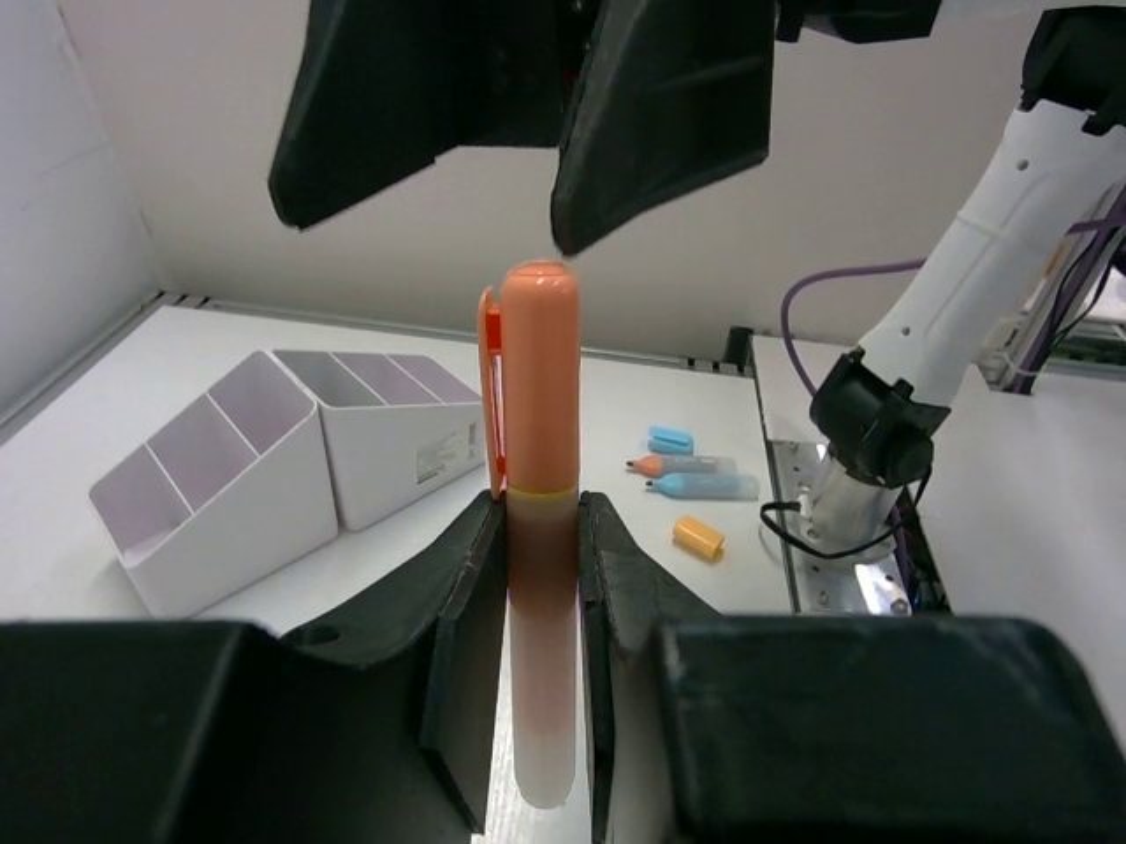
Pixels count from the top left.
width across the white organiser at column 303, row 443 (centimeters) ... 15.1
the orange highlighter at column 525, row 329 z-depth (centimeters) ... 11.7
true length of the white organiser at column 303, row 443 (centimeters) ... 28.6
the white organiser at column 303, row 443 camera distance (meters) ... 0.477
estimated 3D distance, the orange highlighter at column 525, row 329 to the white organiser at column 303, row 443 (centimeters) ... 40.2
